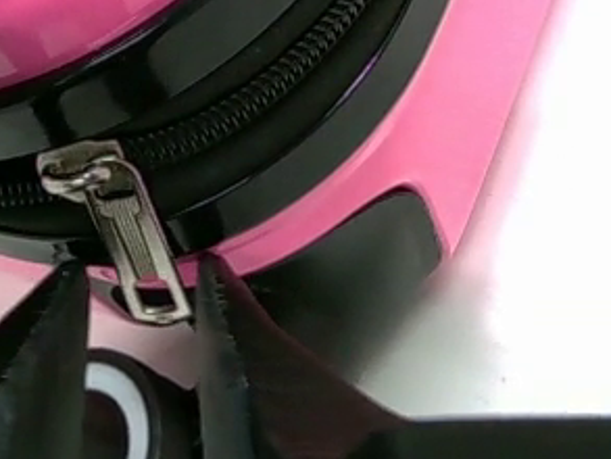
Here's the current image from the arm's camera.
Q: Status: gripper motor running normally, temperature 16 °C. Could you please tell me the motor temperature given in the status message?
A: 16 °C
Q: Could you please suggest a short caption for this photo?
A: Gripper at a zipper pull
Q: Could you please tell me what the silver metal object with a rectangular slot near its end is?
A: A zipper pull
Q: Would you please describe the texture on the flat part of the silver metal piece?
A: It has fine raised lines running along its length, like ribbing.
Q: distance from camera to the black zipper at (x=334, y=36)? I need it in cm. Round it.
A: 13 cm
